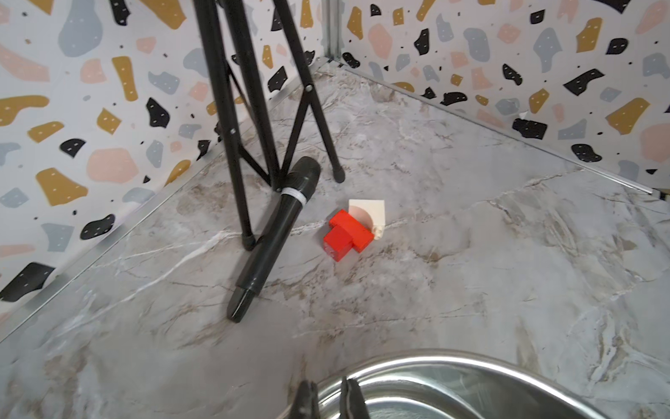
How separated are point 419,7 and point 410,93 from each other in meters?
0.145

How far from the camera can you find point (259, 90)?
0.314 metres

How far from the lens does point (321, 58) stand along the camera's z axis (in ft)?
2.166

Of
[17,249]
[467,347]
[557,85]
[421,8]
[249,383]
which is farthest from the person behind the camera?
[421,8]

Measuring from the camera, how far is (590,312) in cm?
33.9

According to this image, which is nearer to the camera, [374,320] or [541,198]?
[374,320]

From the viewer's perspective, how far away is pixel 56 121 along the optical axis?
32.7cm

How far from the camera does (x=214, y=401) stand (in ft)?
0.941

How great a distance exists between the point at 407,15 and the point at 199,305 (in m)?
0.574

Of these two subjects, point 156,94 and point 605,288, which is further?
point 156,94

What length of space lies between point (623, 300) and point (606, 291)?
19mm

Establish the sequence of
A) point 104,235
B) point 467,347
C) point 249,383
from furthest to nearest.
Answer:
1. point 104,235
2. point 467,347
3. point 249,383

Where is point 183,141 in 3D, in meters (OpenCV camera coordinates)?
(-0.247, -0.101, 0.471)

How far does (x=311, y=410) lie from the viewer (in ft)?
0.243

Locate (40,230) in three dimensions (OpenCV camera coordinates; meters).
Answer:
(-0.371, 0.026, 0.352)

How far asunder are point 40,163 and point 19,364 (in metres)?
0.217

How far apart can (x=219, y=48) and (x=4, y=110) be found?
245 mm

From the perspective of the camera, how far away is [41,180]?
336mm

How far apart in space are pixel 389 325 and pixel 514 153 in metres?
0.345

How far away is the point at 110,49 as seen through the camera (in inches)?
13.59

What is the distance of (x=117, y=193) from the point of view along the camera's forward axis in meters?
0.415

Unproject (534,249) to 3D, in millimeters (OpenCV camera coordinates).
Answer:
(267, 52, 384)
